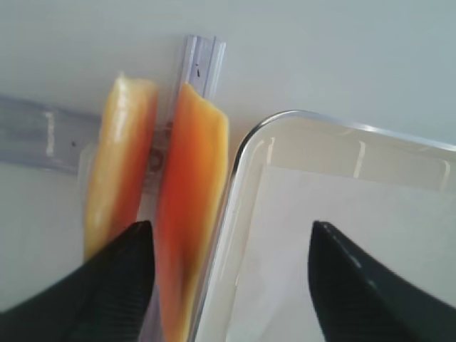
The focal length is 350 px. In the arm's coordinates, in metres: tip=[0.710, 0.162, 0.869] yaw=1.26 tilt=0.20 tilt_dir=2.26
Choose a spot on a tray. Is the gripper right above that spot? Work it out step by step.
Tray: at (246, 157)
Spot straight below the gripper: (213, 175)
Gap right in the picture ≈ 0.018 m
Gap up in the picture ≈ 0.011 m
Picture right, in the arm's axes = (cos(yaw), sin(yaw)) = (cos(1.26), sin(1.26)) = (0.306, 0.952)
Picture up, in the arm's axes = (-sin(yaw), cos(yaw)) = (-0.952, 0.306)
Move = gap right × picture right + gap up × picture up = 0.018 × (0.306, 0.952) + 0.011 × (-0.952, 0.306) = (-0.005, 0.021) m
Goal = tip + move = (0.710, 0.162) + (-0.005, 0.021) = (0.705, 0.183) m
Length of the move = √((-0.005)² + 0.021²) = 0.022 m
Lined up (within 0.02 m)? 0.022 ≥ 0.02, so no
